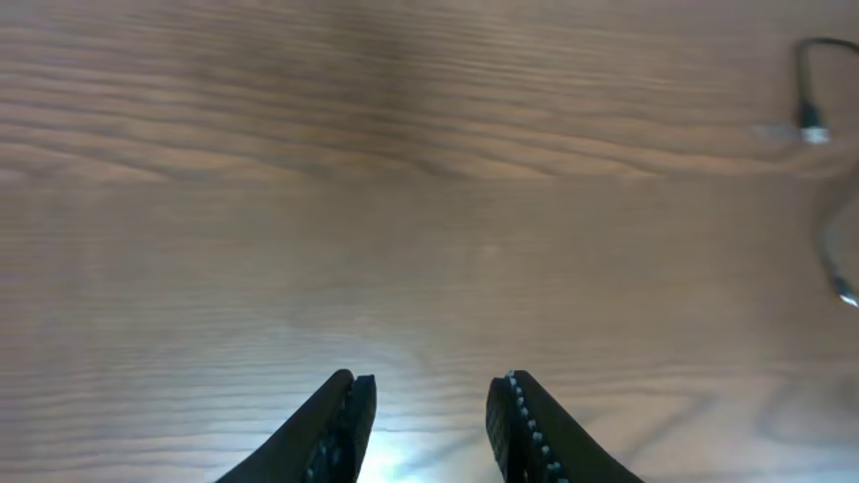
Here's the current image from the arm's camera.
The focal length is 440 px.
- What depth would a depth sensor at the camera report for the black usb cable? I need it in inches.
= 15.7
